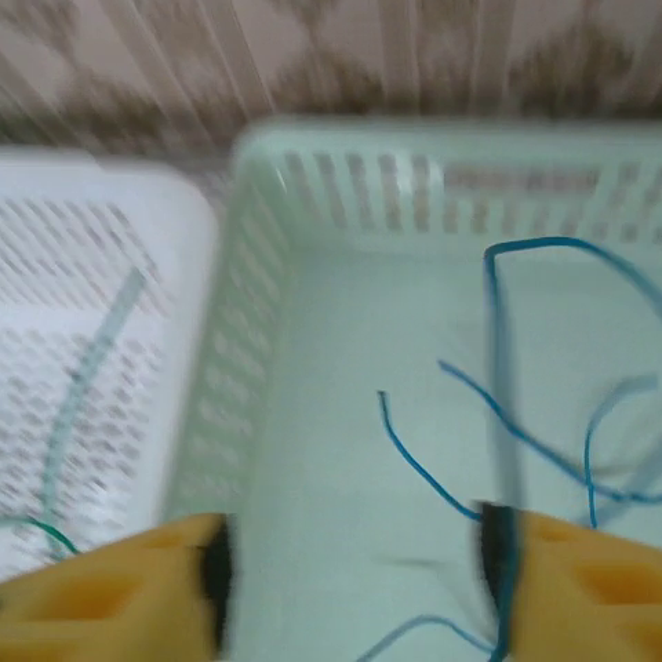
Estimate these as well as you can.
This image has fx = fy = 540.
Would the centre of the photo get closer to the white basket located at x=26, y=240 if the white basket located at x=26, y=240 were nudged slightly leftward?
No.
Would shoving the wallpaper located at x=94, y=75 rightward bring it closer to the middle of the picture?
Yes.
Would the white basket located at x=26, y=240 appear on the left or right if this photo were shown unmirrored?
Left.
